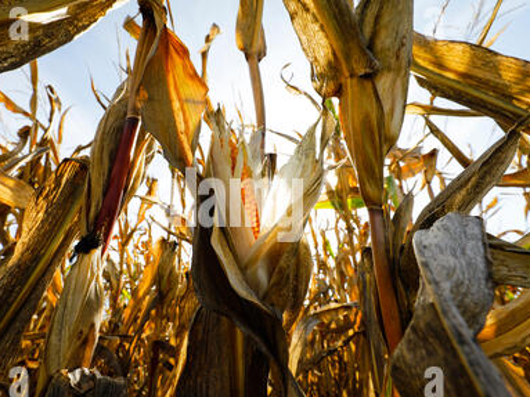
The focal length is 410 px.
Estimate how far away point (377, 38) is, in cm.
54.0
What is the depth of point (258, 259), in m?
0.536
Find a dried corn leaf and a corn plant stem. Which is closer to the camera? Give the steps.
Dried corn leaf: pixel (451, 324), depth ≈ 32.6 cm
Corn plant stem: pixel (385, 280), depth ≈ 51.2 cm
Depths: 32.6 < 51.2
Closer: dried corn leaf
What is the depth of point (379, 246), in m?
0.525
